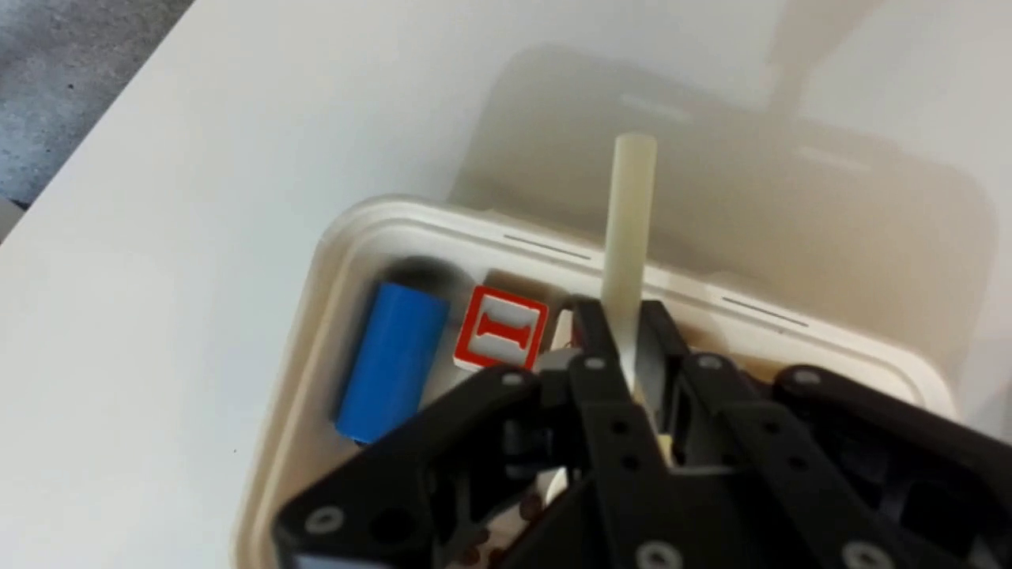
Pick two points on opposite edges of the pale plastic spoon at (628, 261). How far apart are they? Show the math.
Actual span ≈ 1.2 cm
Edge pixels: (603, 259), (644, 263)
Span in pixels = √((644 - 603)² + (263 - 259)²) = 41 px
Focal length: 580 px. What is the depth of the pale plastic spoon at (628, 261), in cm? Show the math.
Distance = focal length · actual span / span in pixels = 580 · 1.2 / 41 = 17.0 cm
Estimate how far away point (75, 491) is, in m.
0.241
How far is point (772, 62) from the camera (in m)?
0.269
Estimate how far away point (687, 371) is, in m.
0.126
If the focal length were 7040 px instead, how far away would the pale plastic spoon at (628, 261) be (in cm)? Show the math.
Distance = focal length · actual span / span in pixels = 7040 · 1.2 / 41 = 206.0 cm
